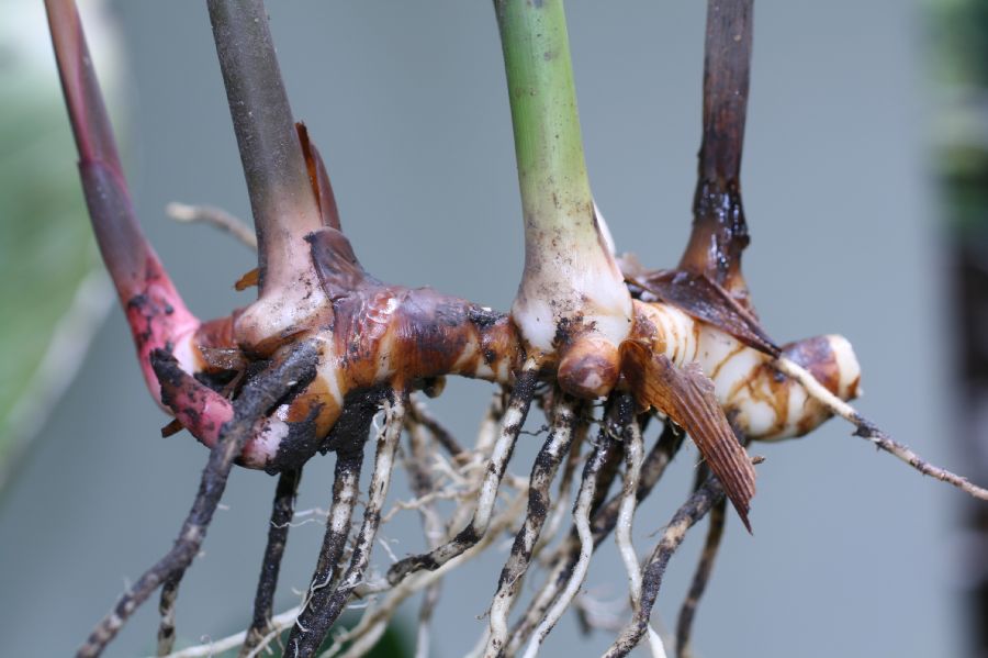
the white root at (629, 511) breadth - 3 mm.
